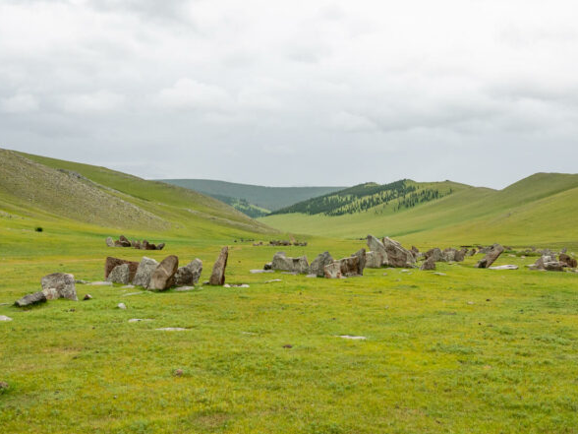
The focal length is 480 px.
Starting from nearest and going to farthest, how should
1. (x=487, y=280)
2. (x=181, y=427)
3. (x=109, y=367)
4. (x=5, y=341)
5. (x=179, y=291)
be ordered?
(x=181, y=427)
(x=109, y=367)
(x=5, y=341)
(x=179, y=291)
(x=487, y=280)

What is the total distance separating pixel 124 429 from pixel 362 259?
30.5 m

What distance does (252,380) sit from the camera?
41.3 ft

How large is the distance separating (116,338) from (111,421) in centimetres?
719

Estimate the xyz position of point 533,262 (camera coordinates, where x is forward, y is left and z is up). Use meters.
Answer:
(54.97, -29.61, -5.55)

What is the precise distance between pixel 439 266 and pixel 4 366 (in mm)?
41816

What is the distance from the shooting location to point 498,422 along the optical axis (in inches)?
385

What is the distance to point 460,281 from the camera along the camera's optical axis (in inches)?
1378

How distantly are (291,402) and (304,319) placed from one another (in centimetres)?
963

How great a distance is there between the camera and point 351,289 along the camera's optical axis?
30170 millimetres

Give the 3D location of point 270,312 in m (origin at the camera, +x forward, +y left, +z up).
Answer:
(22.20, 0.75, -4.45)

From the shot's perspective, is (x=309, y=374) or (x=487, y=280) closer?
(x=309, y=374)

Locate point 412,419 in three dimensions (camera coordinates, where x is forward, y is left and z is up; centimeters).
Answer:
(1001, -270, -443)

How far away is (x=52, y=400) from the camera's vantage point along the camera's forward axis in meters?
11.2

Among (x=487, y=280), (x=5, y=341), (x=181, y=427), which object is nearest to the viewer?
(x=181, y=427)

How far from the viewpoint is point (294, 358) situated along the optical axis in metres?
14.3

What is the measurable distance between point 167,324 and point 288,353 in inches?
261

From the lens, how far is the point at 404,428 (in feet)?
31.4

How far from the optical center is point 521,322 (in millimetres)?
19922

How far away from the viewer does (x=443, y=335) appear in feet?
57.8

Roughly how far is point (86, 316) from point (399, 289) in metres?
18.5

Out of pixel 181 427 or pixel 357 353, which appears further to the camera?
pixel 357 353
